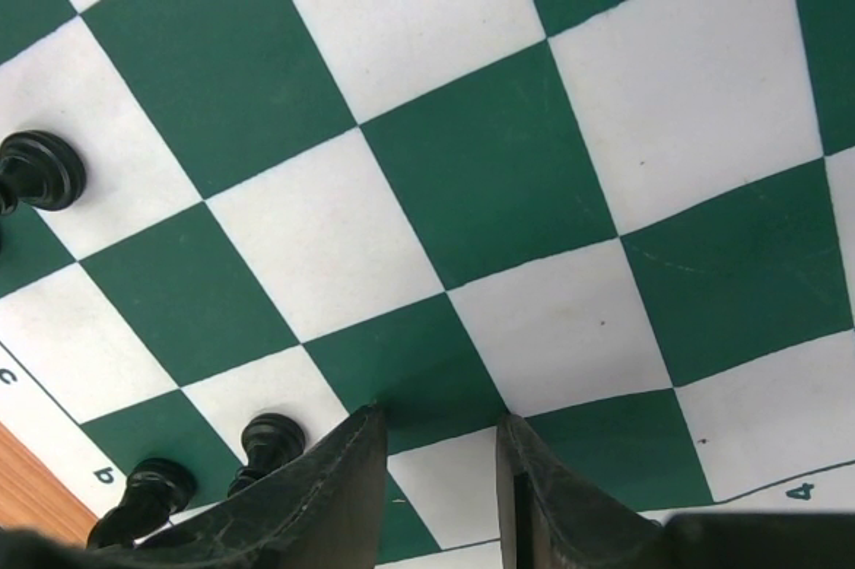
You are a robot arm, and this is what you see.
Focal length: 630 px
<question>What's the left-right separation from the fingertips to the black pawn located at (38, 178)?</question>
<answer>Left by 7.6 centimeters</answer>
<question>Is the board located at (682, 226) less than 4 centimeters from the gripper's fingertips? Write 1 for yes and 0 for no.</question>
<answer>0</answer>
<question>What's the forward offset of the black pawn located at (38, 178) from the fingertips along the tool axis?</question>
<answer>About 2.0 centimeters</answer>
